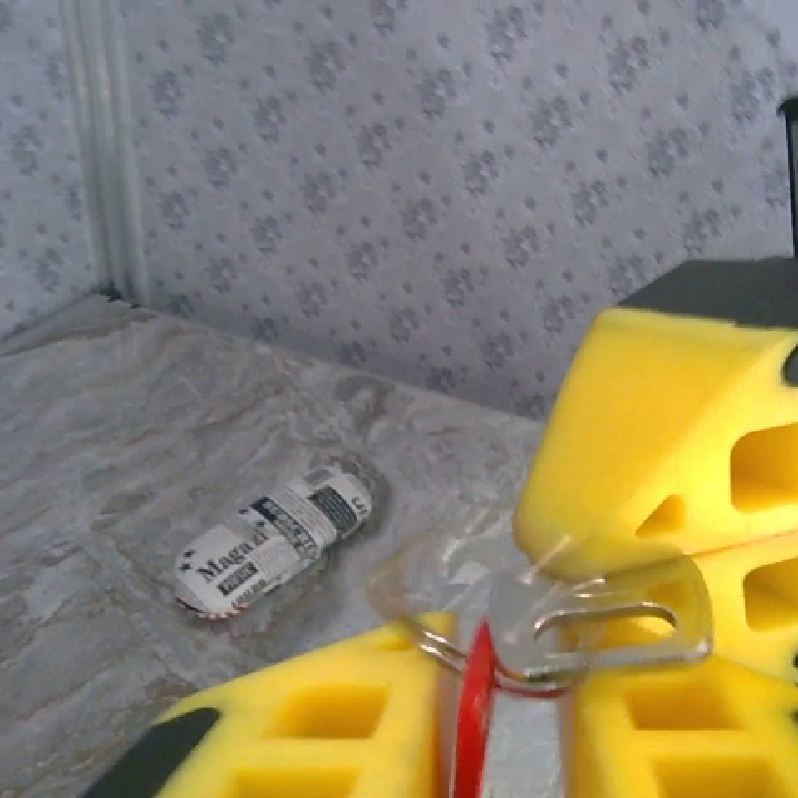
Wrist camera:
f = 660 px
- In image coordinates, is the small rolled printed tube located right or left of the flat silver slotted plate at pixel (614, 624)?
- Left.
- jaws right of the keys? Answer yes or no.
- No.
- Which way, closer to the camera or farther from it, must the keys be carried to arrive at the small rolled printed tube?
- Farther.
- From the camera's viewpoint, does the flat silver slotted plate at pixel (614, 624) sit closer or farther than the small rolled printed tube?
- Closer.
